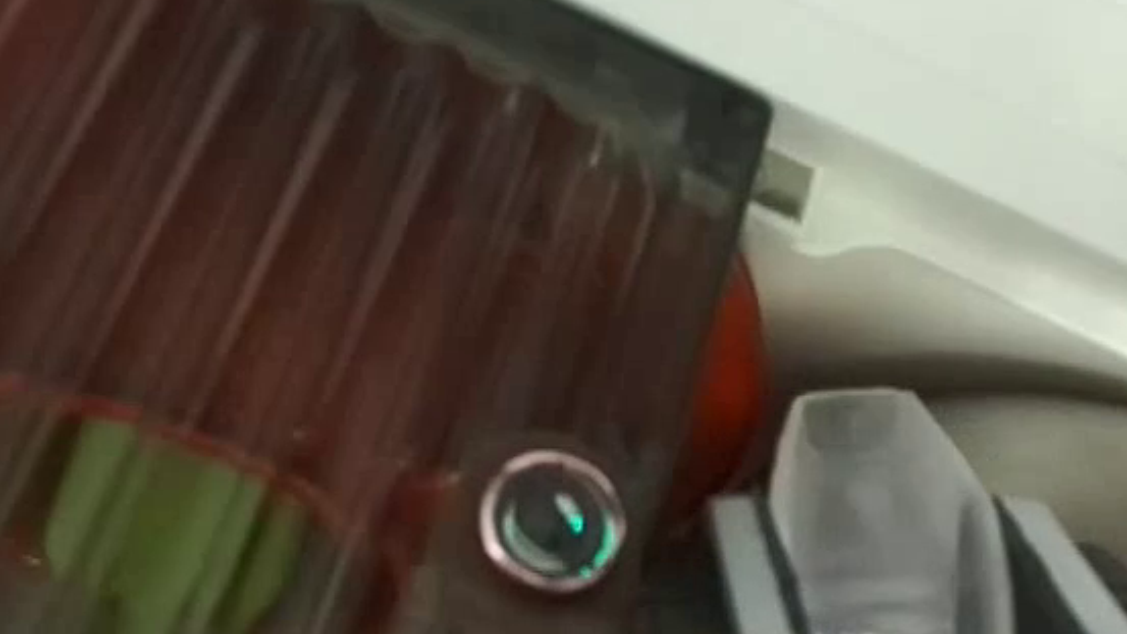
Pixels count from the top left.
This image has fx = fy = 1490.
Input: Can the hand, opened 1.3 inches, get around the round stud at (551, 522)? Yes or no?
Output: Yes.
Input: Where along the depth axis is the round stud at (551, 522), counting from the camera (inches)? Tell me briefly.
Output: About 6.1 inches.
